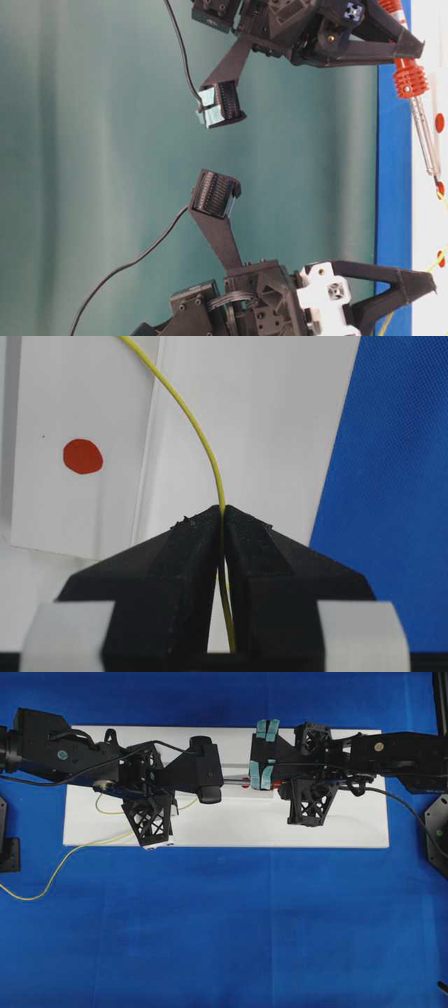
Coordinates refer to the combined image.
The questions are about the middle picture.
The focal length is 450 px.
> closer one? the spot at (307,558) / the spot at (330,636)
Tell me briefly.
It looks like the spot at (330,636) is nearer.
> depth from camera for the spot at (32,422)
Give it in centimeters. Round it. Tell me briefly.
That's 18cm.
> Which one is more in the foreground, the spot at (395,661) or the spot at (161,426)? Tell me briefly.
The spot at (395,661) is closest.
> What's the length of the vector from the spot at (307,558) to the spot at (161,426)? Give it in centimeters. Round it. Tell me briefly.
The distance is about 12cm.
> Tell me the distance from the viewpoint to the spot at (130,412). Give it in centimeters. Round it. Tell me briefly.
The depth is 19cm.
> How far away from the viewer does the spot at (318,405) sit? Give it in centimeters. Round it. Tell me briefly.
20cm from the camera.
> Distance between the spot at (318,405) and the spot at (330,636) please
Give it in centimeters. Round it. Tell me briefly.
Best guess: 16cm.
